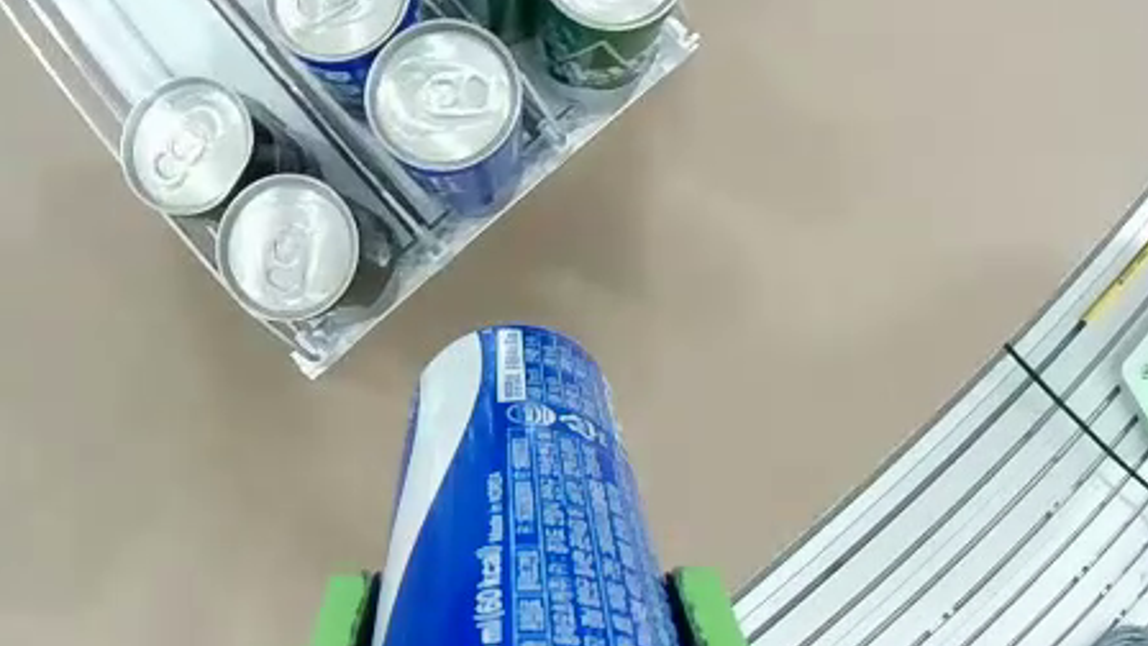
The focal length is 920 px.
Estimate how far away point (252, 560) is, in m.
0.446
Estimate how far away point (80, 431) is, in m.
0.444
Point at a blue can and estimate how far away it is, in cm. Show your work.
Position in the image: (442, 88)
Edges: (404, 166), (511, 59)
Size in the image = √((511 - 404)² + (166 - 59)²) = 151 px
Physical size ≈ 5.0 cm
Distance from the camera = focal length × physical size / size in the image = 920 × 5.0 / 151 = 30.5 cm
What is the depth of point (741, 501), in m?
0.446
